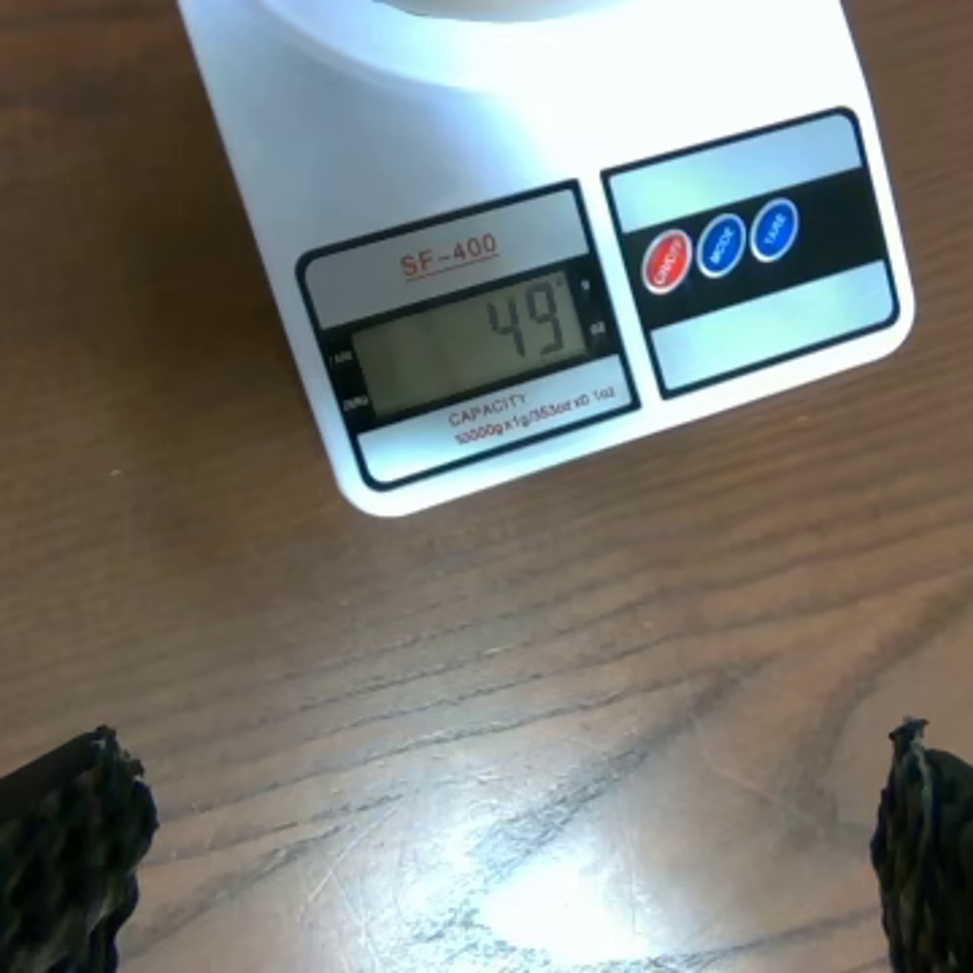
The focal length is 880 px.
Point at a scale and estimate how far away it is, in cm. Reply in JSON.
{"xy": [571, 193], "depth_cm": 20.3}
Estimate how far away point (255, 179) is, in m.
0.188
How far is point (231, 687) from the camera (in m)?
0.207
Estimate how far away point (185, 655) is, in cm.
20.6
